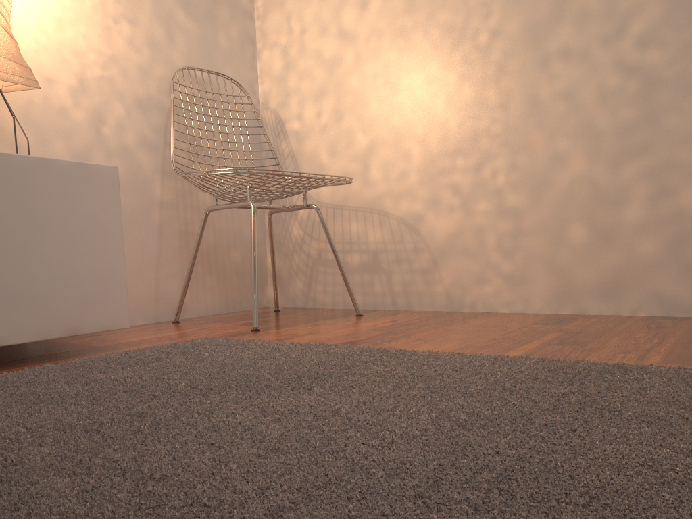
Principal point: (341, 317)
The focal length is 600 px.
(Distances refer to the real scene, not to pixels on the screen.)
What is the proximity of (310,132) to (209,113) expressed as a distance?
1.35 ft

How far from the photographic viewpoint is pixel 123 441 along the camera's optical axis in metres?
0.63

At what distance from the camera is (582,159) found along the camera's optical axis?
71.1 inches

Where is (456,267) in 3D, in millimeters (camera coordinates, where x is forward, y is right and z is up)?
(2072, 399, 174)

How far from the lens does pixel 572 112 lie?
1809mm

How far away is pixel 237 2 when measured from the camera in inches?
93.1

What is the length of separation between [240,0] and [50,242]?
157 centimetres

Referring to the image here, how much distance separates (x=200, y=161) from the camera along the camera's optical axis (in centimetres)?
206

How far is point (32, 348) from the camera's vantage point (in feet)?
5.06

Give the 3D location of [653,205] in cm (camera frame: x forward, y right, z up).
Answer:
(171, 90, 32)

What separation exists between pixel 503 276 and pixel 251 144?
3.85ft

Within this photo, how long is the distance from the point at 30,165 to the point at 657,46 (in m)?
1.65

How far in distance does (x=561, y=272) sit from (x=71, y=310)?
55.5 inches

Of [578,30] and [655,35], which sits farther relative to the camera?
[578,30]

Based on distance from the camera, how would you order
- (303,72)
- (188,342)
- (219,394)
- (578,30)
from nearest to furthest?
1. (219,394)
2. (188,342)
3. (578,30)
4. (303,72)

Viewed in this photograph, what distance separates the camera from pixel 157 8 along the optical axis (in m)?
2.05

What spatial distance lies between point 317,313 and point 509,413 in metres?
1.53

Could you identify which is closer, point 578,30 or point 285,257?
point 578,30

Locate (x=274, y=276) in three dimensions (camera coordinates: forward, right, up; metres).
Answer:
(2.30, -0.26, 0.16)

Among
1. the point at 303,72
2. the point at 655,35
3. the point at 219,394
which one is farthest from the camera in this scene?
the point at 303,72

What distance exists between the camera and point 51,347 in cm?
154

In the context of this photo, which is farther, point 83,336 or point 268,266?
point 268,266

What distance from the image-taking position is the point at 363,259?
89.9 inches
